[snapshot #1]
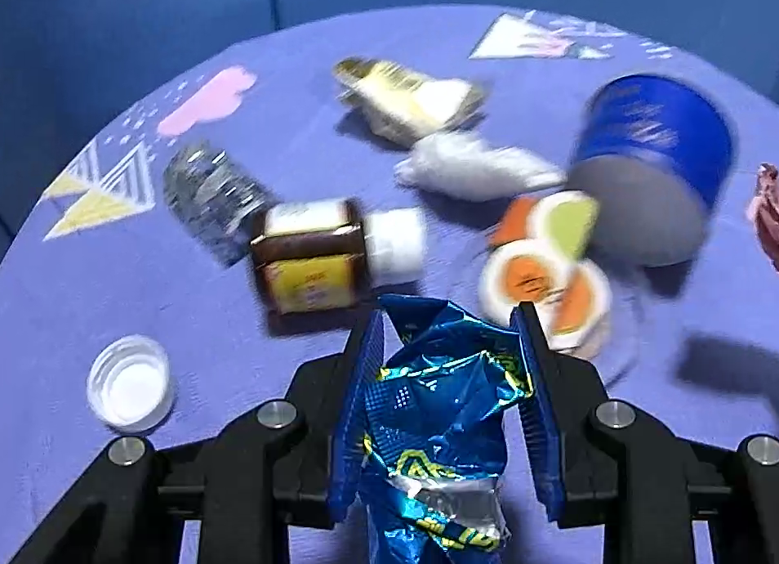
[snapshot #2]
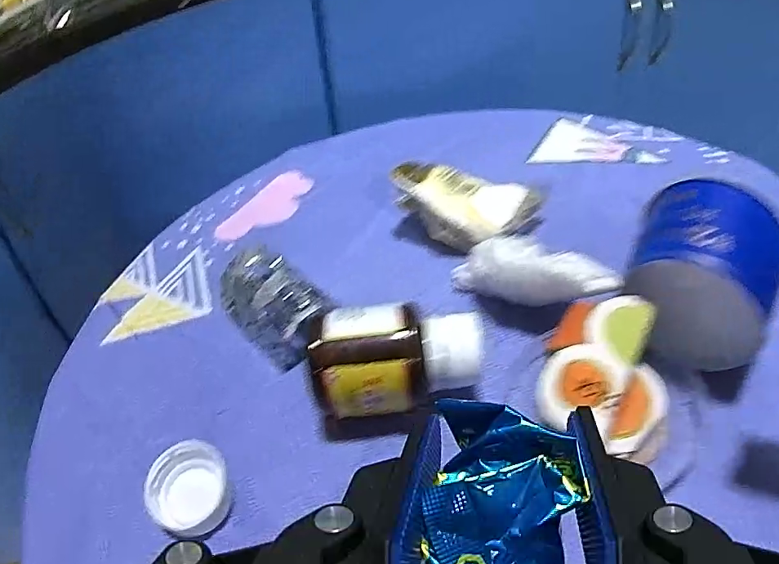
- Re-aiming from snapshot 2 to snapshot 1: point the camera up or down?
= down
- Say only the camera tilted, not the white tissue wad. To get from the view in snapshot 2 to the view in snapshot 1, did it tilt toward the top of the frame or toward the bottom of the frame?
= toward the bottom of the frame
